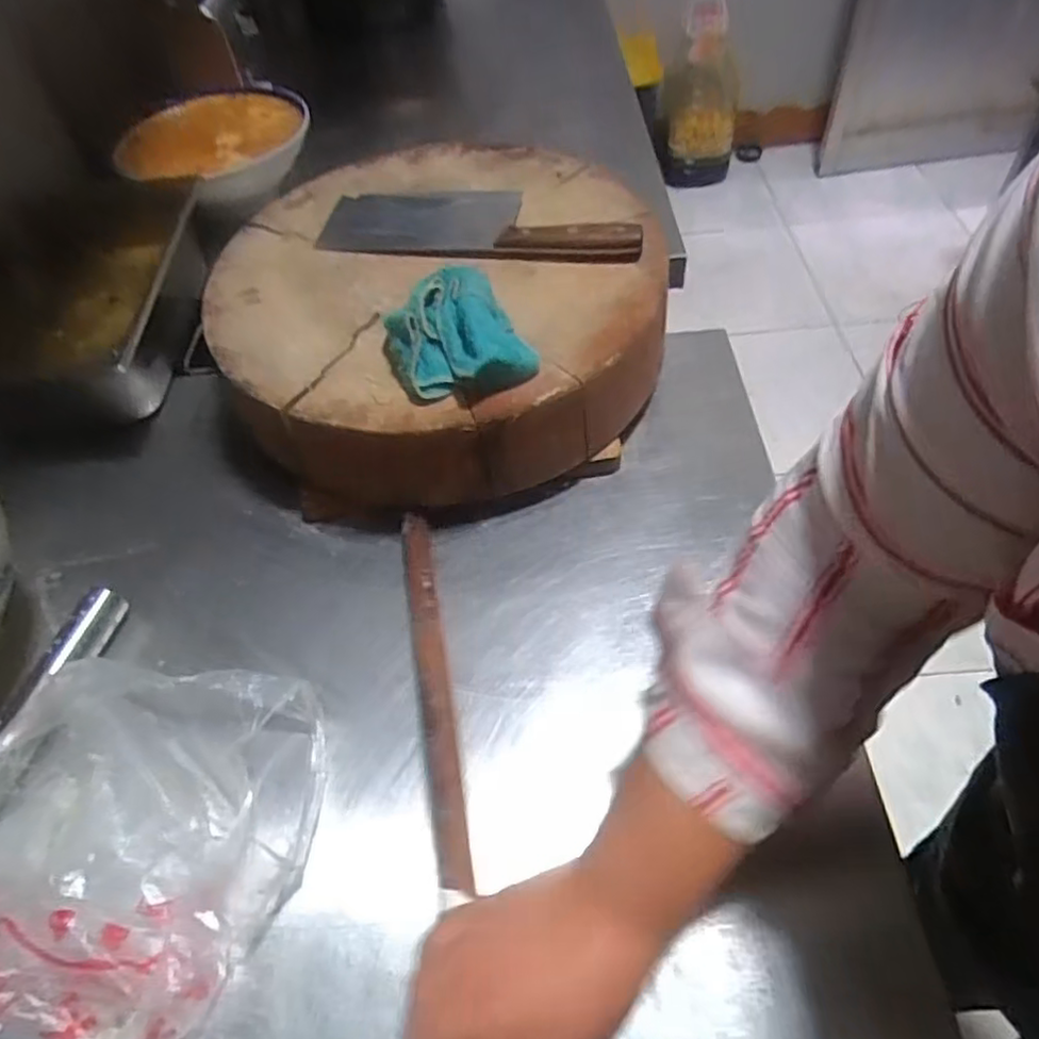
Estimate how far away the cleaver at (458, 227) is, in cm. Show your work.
Edge pixels: (328, 218), (642, 231)
Physical span ≈ 29.5 cm
Apparent span = √((642 − 328)² + (231 − 218)²) = 314 px
Focal length ≈ 700 px
Depth = focal length × physical span ÷ apparent span = 700 × 29.5 ÷ 314 = 65.8 cm
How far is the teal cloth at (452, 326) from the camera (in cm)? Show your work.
Edge pixels: (426, 276), (501, 391)
Physical span ≈ 10.6 cm
Apparent span = √((501 − 426)² + (391 − 276)²) = 137 px
Depth = focal length × physical span ÷ apparent span = 700 × 10.6 ÷ 137 = 54.2 cm
